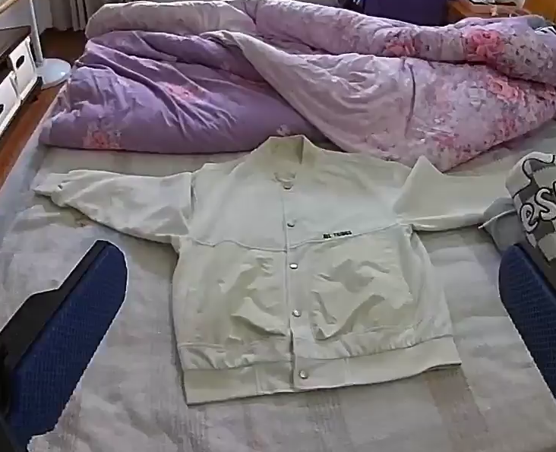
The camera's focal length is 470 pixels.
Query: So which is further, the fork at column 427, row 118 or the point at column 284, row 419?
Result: No fork in this image
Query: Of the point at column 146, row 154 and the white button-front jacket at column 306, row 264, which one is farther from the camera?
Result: The point at column 146, row 154
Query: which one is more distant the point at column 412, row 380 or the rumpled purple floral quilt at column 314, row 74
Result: The rumpled purple floral quilt at column 314, row 74
